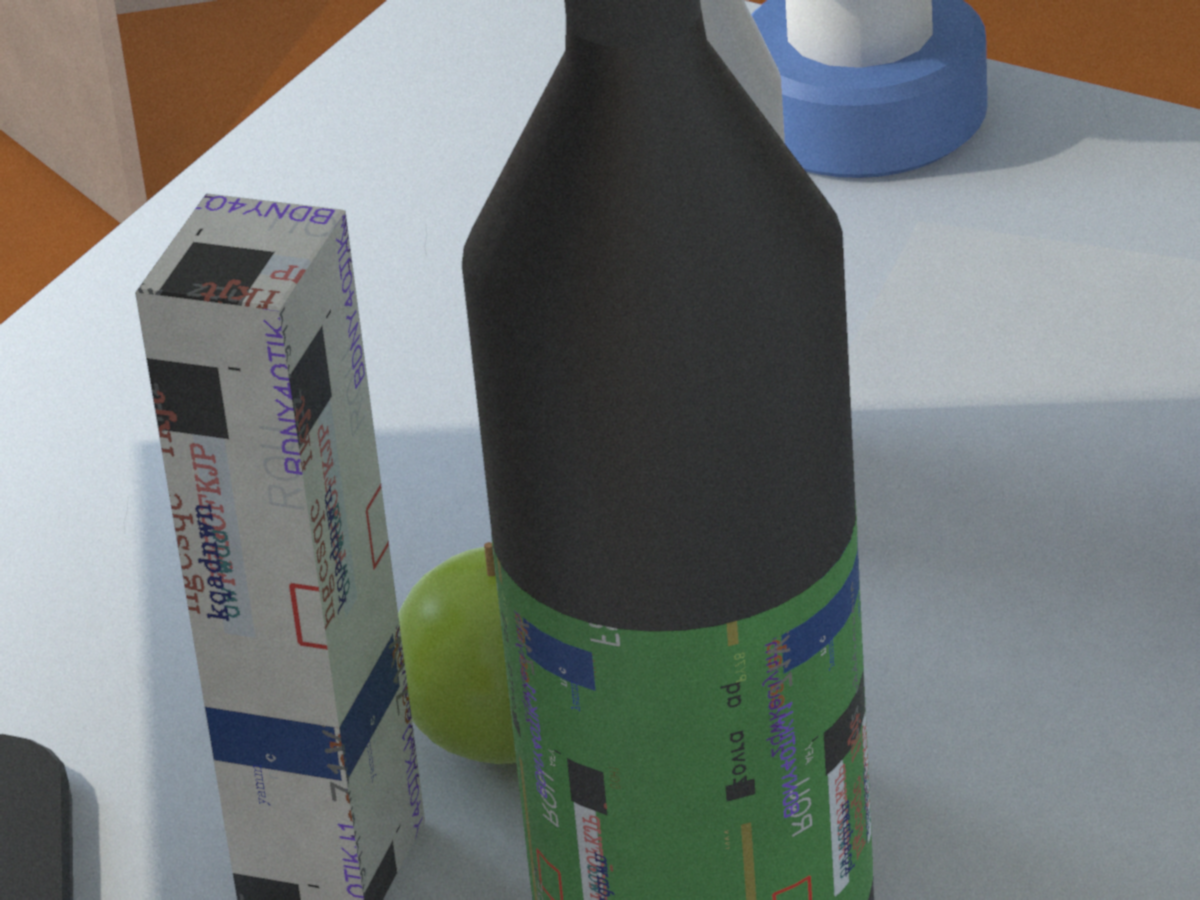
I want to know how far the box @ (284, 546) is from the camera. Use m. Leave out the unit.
1.052
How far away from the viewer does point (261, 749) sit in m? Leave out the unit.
1.098
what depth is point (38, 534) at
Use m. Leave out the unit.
1.281
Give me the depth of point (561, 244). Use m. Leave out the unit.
0.928
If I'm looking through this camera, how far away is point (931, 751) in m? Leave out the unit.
1.168
